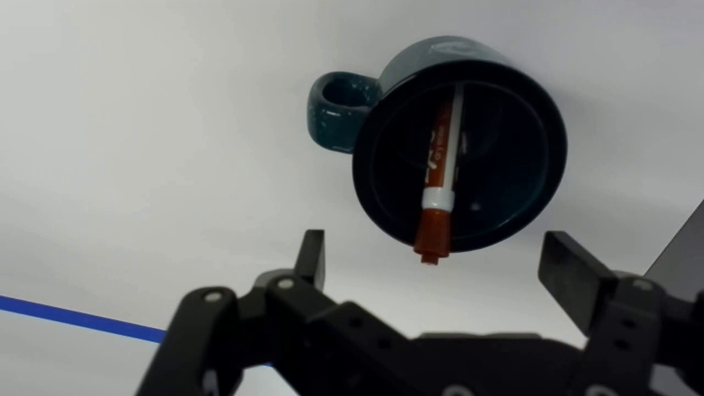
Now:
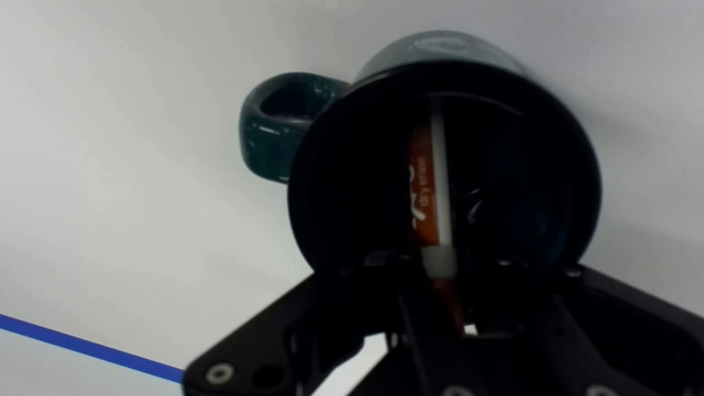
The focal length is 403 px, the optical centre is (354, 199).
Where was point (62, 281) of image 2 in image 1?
[125, 260]
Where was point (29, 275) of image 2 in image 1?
[95, 257]
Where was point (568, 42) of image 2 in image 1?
[539, 40]
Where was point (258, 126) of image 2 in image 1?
[326, 111]
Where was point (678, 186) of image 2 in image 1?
[625, 143]
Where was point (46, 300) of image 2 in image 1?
[108, 279]
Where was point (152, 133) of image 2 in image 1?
[215, 126]
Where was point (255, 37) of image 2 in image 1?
[303, 45]
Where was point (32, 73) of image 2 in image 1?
[117, 82]
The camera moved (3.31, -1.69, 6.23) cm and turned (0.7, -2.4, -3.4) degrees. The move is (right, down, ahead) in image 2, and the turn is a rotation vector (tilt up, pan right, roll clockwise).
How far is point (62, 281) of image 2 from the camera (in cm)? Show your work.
Same point in image 1: (125, 260)
Lens distortion: small
With the camera's turn undone = (125, 260) rotated by (-0.7, 2.4, 3.4) degrees = (143, 251)
Shift in x = 143 - 62 = 81 px
Pixels from centre = 143 - 354 = -211 px
Depth = (focal length * move right - pixels from centre * move ahead) / shift = (403 * 3.31 - (-211) * 6.23) / 81 = (1333.93 - (-1314.53)) / 81 = 2648.46 / 81 = 32.7 cm
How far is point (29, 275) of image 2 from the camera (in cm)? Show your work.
Same point in image 1: (95, 257)
Lens distortion: small
With the camera's turn undone = (95, 257) rotated by (-0.7, 2.4, 3.4) degrees = (115, 246)
Shift in x = 115 - 29 = 86 px
Pixels from centre = 115 - 354 = -239 px
Depth = (focal length * move right - pixels from centre * move ahead) / shift = (403 * 3.31 - (-239) * 6.23) / 86 = (1333.93 - (-1488.97)) / 86 = 2822.9 / 86 = 32.8 cm
